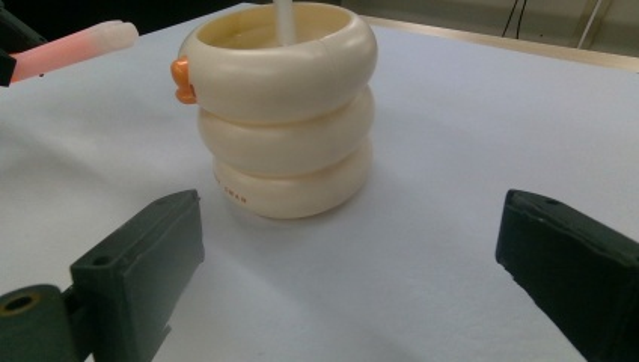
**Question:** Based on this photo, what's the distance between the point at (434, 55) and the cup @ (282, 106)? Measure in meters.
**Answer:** 0.285 meters

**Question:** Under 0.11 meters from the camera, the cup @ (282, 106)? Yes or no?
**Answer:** no

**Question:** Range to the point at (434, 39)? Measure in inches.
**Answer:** 15.6 inches

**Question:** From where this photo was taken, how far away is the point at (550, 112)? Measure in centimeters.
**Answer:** 26.1 centimeters

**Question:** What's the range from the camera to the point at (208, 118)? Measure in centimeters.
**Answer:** 16.2 centimeters

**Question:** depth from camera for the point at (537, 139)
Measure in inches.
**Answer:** 9.3 inches

